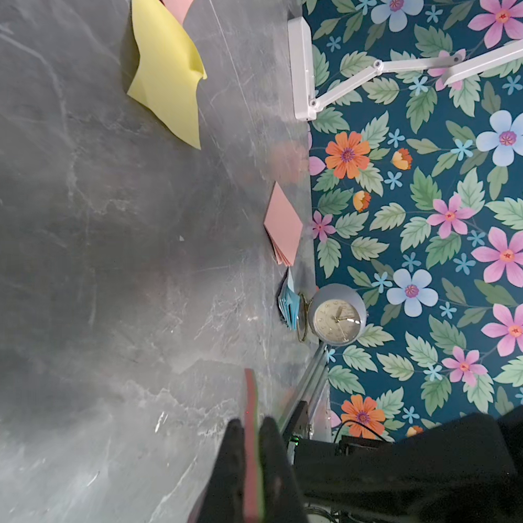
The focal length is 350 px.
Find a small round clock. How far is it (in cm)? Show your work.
Location: (336, 311)
Endpoints: (319, 337), (355, 290)
Apparent size = sqrt((355 - 319)**2 + (337 - 290)**2) = 59 px
Physical size ~ 8.9 cm
Distance = focal length * physical size / apparent size = 350 * 8.9 / 59 = 52.8 cm
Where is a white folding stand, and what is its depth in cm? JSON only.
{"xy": [308, 104], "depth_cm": 56.6}
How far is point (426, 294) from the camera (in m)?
0.67
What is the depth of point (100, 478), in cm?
17.6
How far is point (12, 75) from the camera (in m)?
0.14
